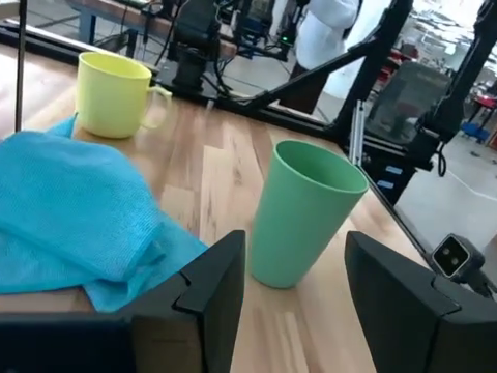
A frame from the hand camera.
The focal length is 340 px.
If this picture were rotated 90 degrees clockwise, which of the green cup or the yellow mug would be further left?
the green cup
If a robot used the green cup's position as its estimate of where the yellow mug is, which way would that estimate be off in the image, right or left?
right
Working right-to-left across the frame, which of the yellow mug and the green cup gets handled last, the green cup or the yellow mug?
the yellow mug
